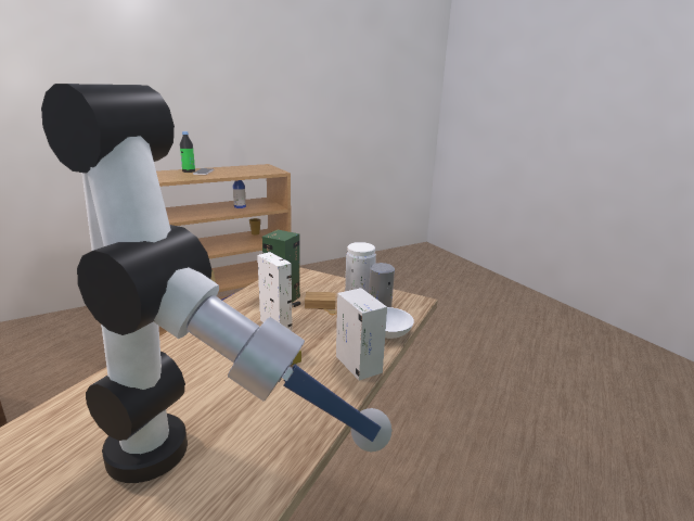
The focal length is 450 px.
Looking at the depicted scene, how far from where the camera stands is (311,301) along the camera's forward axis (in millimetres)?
1208

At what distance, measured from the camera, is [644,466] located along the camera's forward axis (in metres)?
1.85

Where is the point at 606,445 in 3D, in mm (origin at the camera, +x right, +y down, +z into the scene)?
(1134, 807, 1947)

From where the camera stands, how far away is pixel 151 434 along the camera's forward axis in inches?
26.89

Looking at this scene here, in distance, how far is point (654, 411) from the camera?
2.16 meters

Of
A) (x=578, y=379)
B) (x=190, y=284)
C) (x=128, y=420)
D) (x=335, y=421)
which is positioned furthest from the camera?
(x=578, y=379)

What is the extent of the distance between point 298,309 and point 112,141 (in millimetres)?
783

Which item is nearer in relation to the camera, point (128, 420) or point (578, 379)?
point (128, 420)

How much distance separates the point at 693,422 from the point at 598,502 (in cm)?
82.0

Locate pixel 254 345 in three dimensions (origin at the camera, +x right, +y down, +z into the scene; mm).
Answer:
(-97, 89, 466)

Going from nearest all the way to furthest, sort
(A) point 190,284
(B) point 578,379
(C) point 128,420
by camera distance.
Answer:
1. (A) point 190,284
2. (C) point 128,420
3. (B) point 578,379

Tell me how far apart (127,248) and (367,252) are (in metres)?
0.82

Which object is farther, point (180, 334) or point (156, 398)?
point (156, 398)

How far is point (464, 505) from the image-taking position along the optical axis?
164.5 cm

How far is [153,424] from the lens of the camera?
26.83 inches

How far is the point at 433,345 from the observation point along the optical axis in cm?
265.3

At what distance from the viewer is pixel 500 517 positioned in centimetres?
160.4

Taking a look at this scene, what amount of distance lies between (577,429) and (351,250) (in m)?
1.54

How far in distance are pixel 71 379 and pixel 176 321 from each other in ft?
7.28

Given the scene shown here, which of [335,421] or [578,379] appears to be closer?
[335,421]

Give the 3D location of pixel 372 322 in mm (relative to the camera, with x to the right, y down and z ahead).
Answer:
(51, 125, 891)

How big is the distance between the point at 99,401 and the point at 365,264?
2.438 feet

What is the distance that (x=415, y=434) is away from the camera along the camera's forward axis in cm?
197.0
